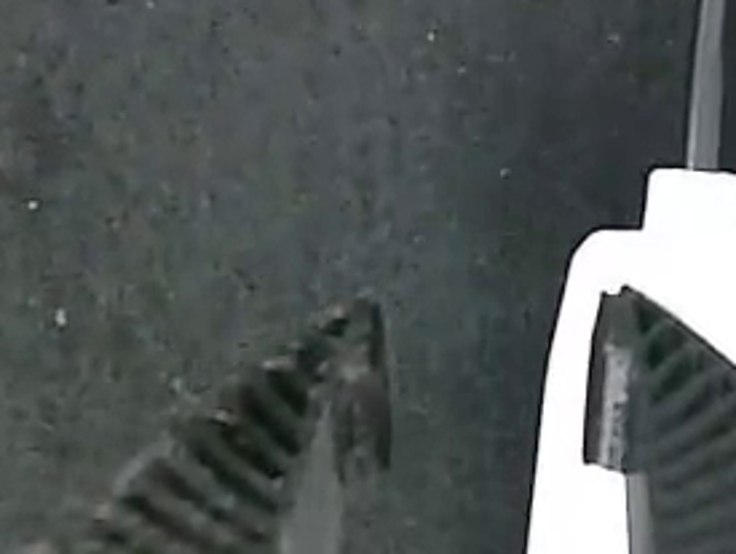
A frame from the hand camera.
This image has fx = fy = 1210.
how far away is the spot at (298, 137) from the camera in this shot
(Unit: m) 0.14 m
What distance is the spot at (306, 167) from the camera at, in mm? 138 mm
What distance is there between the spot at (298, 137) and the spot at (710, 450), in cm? 6 cm
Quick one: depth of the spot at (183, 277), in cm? 14 cm
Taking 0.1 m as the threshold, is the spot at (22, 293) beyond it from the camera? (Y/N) Y
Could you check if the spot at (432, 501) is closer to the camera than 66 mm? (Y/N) N
